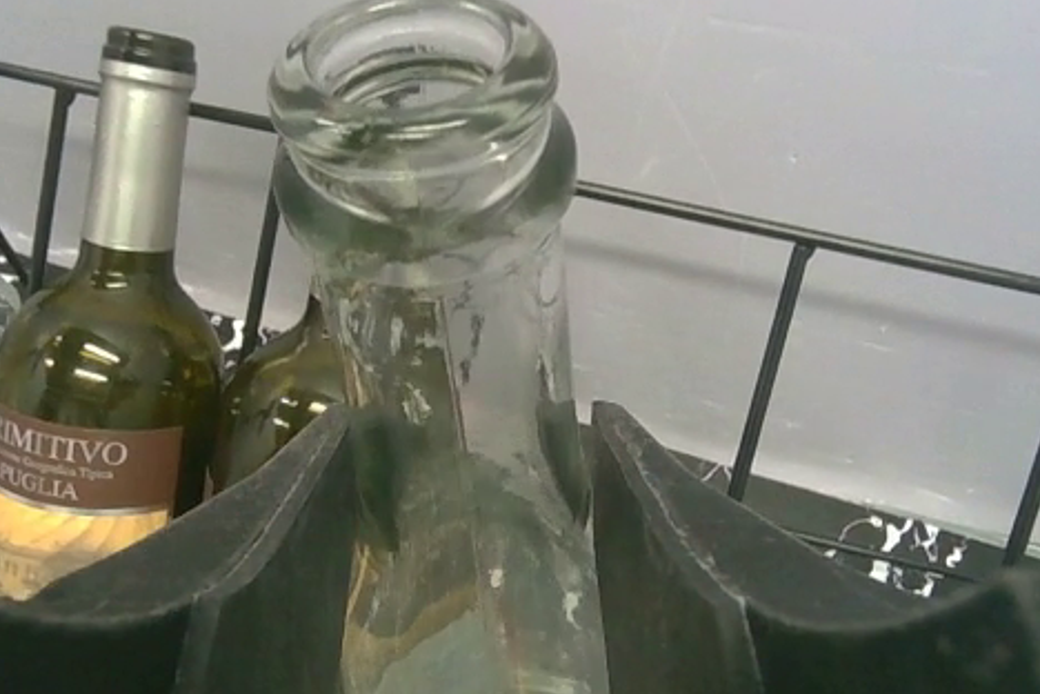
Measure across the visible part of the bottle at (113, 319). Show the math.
Actual size ≈ 5.9 cm
Edges: (23, 308), (211, 332)
Size in pixels = √((211 - 23)² + (332 - 308)²) = 190 px
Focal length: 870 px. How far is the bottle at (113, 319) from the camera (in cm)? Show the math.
Distance from the camera = focal length · actual size / size in pixels = 870 · 5.9 / 190 = 27.0 cm
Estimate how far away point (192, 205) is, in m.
0.449
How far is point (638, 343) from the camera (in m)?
0.414
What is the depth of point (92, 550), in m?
0.273
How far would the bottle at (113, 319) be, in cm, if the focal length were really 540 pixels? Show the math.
Distance from the camera = focal length · actual size / size in pixels = 540 · 5.9 / 190 = 16.8 cm
